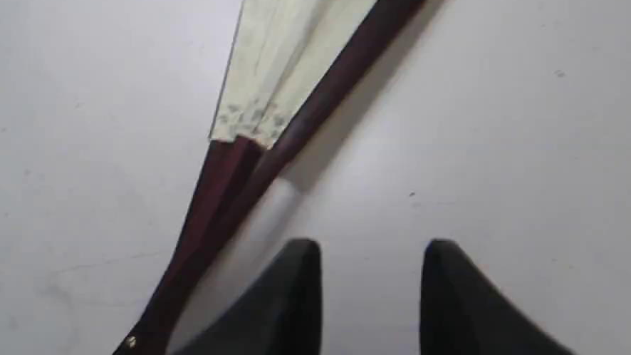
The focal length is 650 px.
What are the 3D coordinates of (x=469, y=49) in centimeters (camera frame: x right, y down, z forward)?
(8.4, -7.0, 34.2)

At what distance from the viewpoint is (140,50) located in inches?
15.98

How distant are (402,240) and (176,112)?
0.508 feet

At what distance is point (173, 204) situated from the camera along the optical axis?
1.185 ft

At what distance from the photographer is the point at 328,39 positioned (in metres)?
0.36

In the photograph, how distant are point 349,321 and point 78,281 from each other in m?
0.15

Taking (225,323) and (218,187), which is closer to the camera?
(225,323)

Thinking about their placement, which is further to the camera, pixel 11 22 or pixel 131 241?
pixel 11 22

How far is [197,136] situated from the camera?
373 millimetres

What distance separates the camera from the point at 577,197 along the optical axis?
0.30 m

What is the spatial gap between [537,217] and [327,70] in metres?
0.13

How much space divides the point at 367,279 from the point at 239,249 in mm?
70

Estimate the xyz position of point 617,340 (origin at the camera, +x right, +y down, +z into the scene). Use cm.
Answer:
(13.1, 7.0, 27.6)

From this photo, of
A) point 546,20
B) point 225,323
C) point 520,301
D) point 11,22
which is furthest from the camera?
point 11,22

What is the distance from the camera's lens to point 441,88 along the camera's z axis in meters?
0.34

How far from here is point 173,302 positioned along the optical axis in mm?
329

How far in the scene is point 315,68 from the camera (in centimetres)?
35.4

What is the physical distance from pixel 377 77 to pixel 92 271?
18.5 centimetres

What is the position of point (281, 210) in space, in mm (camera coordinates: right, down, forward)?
(-18, 17, 342)

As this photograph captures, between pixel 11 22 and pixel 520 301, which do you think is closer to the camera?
pixel 520 301

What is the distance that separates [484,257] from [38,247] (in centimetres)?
24.2

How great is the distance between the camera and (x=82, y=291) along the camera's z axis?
1.174 feet

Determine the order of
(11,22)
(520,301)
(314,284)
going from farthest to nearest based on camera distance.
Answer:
(11,22) > (520,301) > (314,284)
